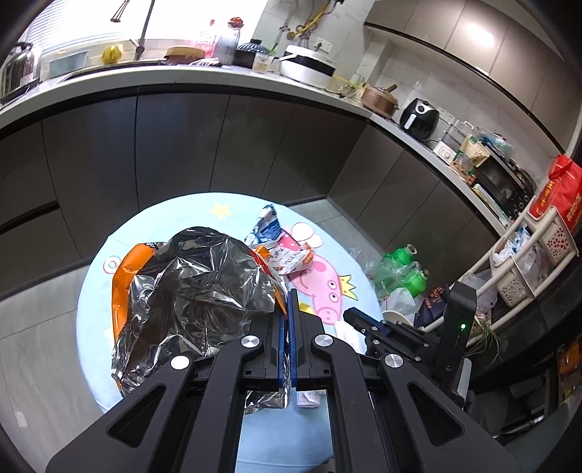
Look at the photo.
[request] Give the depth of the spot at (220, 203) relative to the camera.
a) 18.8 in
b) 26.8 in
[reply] a
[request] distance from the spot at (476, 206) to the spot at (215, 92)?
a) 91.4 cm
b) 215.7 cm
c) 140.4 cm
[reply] c
